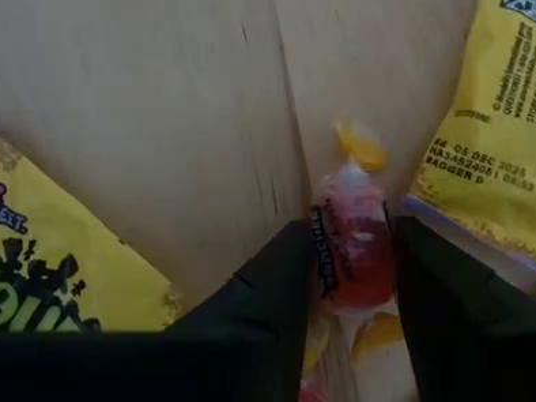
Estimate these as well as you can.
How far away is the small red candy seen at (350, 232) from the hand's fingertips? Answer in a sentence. From the fingertips, the distance to the small red candy seen at (350, 232) comes to 0.5 inches.
